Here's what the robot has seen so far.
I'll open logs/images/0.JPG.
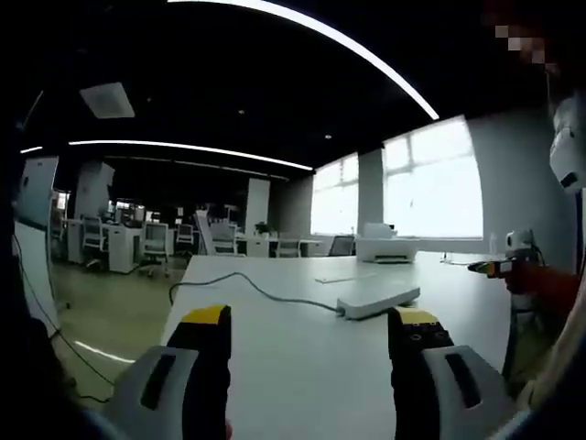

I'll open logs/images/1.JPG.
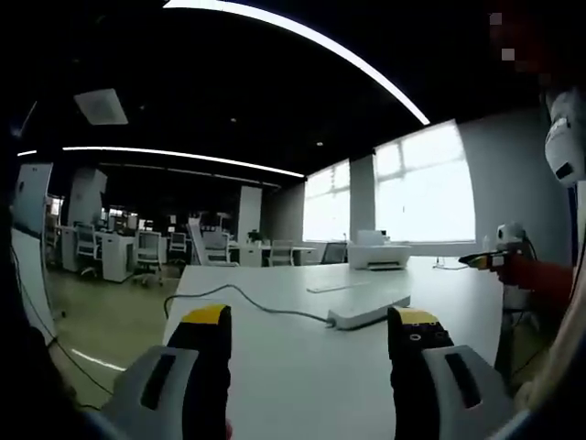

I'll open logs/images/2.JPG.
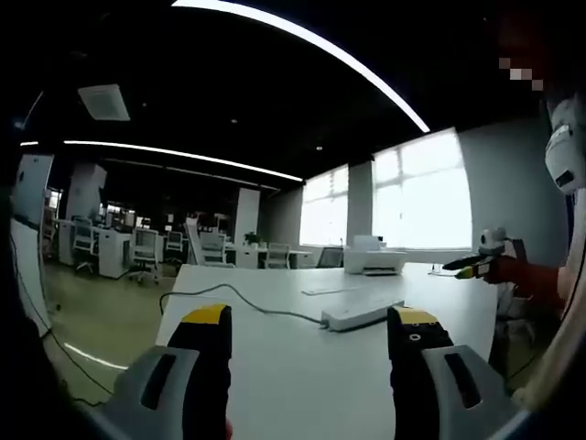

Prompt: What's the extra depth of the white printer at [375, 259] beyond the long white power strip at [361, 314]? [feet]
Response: Approximately 2.8 ft

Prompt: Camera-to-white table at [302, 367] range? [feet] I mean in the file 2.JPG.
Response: Approximately 0.7 ft

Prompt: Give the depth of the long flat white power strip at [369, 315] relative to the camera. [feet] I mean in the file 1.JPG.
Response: Approximately 1.1 ft

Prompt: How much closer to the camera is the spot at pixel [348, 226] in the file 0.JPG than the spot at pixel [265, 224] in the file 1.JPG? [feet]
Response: 8.9 ft

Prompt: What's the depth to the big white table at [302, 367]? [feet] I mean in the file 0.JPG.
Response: Approximately 0.6 ft

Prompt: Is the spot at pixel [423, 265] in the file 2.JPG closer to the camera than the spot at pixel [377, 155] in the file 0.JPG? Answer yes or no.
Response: Yes

